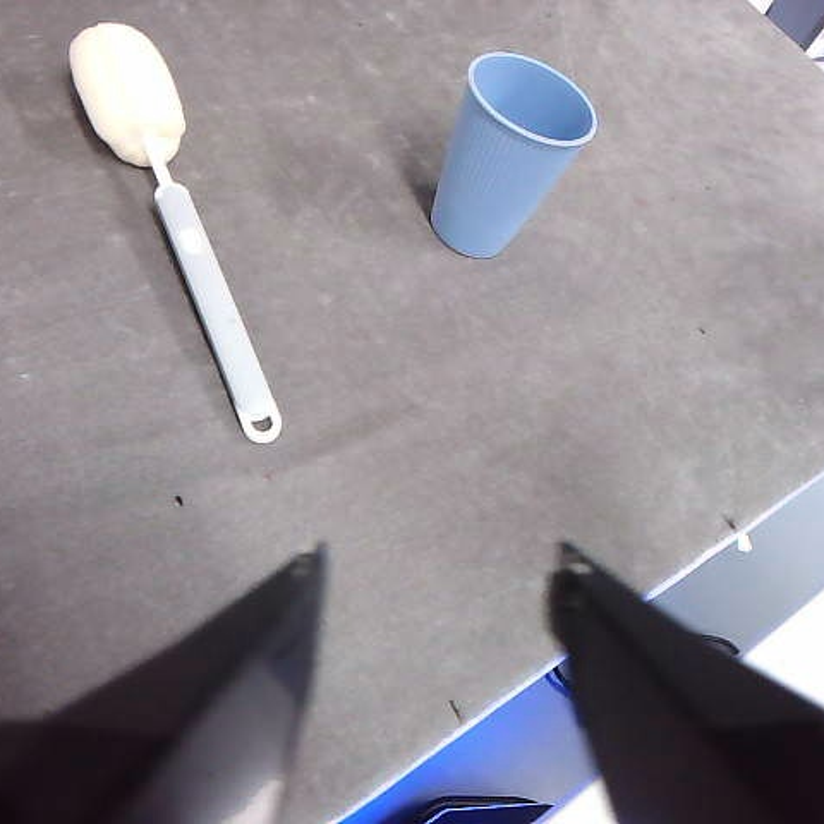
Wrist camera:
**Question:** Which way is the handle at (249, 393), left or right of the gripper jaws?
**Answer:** left

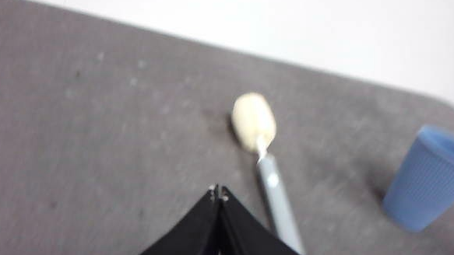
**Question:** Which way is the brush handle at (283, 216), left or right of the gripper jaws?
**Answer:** right

